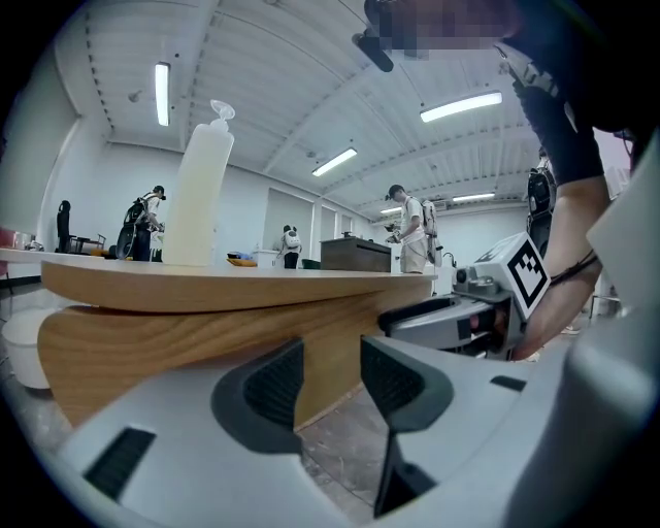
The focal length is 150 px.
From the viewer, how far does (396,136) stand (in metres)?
2.233

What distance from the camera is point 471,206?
3652 mm

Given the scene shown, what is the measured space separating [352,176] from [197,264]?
4.229 meters

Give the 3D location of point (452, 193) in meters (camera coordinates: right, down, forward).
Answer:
(3.606, -2.050, 3.688)

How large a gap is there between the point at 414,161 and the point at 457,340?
3644mm

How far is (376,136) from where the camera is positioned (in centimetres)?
230.8

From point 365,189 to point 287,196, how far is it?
7.493 ft

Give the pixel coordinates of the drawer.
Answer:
(155, 354)

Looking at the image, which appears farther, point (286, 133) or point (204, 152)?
point (286, 133)

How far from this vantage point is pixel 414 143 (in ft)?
7.633

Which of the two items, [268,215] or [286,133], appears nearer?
[286,133]

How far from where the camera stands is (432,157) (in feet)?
8.466

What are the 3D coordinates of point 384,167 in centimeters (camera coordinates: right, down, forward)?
(120.4, -211.9, 305.5)

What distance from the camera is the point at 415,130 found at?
2.002m

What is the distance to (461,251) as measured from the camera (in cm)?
408.6

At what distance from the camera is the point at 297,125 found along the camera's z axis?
83.92 inches

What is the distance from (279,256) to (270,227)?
0.930m

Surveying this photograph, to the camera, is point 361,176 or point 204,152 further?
point 361,176
